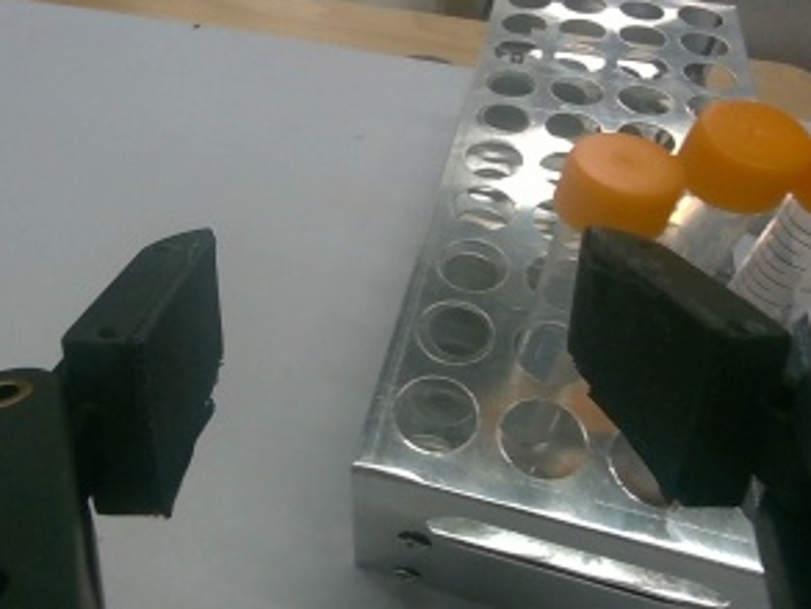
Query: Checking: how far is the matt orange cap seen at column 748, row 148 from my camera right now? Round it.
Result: 11 centimeters
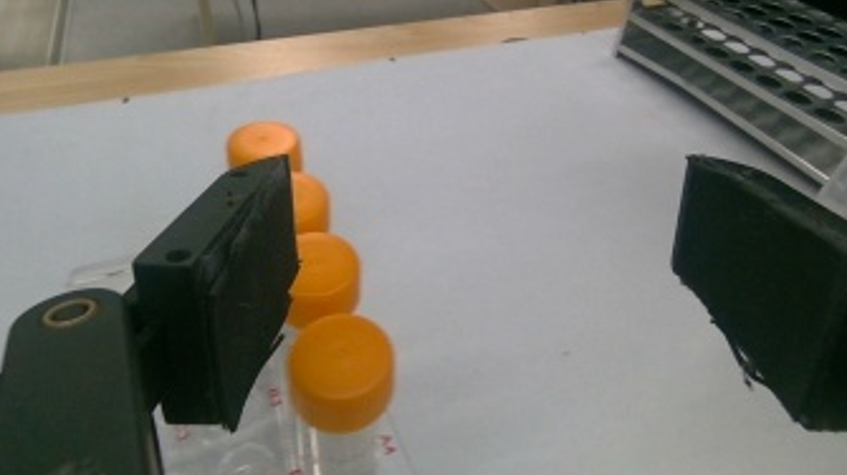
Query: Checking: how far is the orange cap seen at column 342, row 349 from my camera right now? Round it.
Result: 11 centimeters
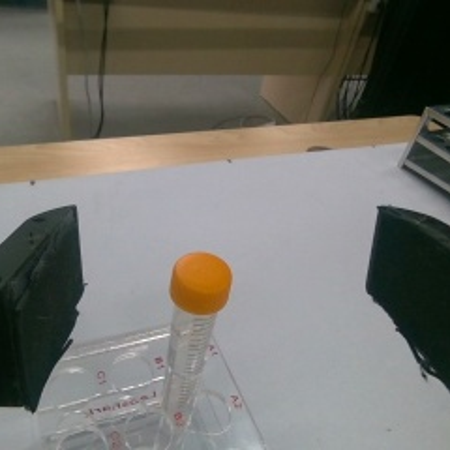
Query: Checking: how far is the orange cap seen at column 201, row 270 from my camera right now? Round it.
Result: 14 centimeters
